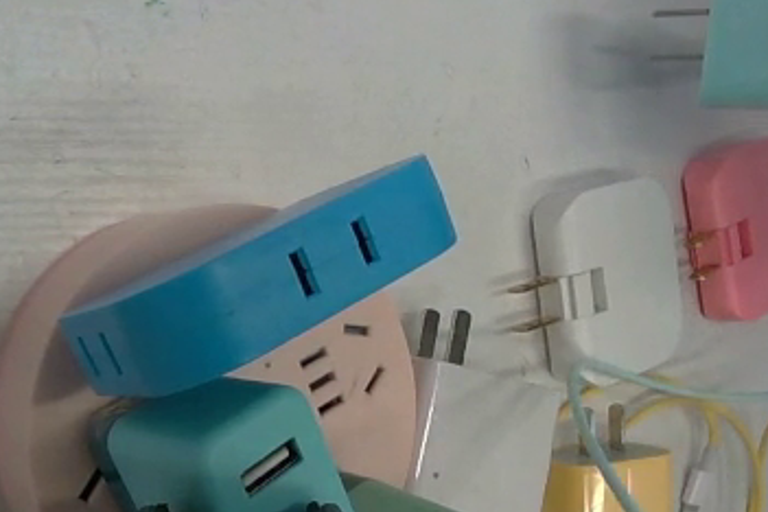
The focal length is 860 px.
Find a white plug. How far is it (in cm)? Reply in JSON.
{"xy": [482, 458], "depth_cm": 23.3}
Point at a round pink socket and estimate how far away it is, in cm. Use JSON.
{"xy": [351, 366], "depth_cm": 20.6}
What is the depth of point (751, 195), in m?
0.32
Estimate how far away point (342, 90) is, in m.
0.23
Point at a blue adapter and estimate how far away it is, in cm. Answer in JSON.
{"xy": [224, 305], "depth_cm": 12.2}
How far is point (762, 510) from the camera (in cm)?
36.5
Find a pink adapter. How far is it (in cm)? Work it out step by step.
Location: (749, 257)
Opposite edges: (736, 144), (756, 318)
Span in the image = sqrt((756 - 736)**2 + (318 - 144)**2) = 175 px
True span ~ 6.6 cm
Depth = focal length * true span / span in the image = 860 * 6.6 / 175 = 32.4 cm
